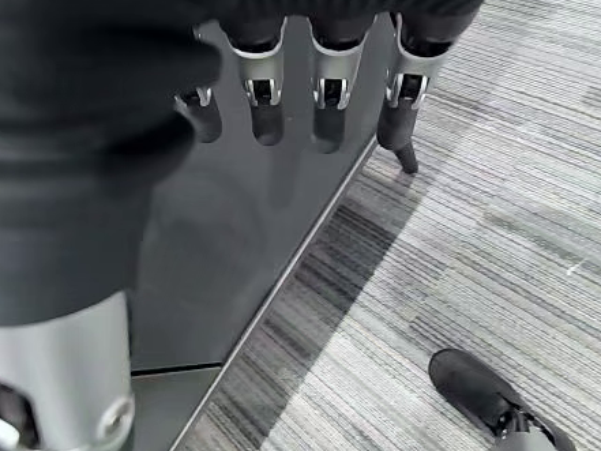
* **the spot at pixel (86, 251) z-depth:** 0.061 metres
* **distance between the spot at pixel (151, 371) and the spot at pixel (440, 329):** 0.403 metres
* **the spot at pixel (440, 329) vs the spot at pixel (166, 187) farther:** The spot at pixel (440, 329)
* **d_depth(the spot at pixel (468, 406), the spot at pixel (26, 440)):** 0.466 metres
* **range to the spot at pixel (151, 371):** 0.371 metres
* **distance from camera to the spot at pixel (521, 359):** 0.559 metres
